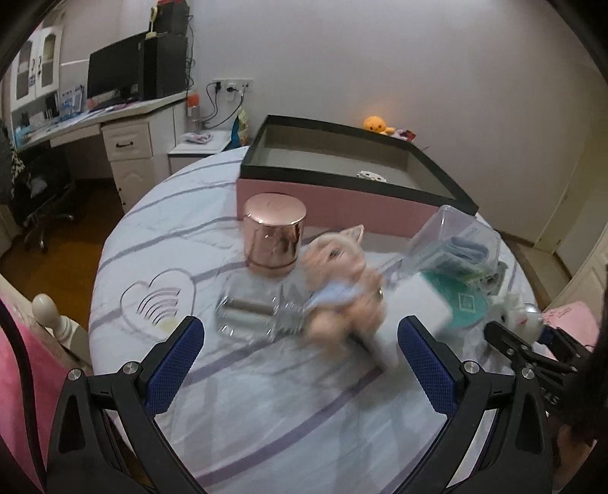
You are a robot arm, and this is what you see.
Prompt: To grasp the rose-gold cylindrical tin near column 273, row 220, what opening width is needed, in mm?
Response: 42 millimetres

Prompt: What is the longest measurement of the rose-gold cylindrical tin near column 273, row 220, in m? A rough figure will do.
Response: 0.06 metres

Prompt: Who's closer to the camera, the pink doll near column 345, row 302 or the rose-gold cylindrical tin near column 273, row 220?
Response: the pink doll

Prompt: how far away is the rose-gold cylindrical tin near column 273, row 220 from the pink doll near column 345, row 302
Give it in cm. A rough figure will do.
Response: 7 centimetres

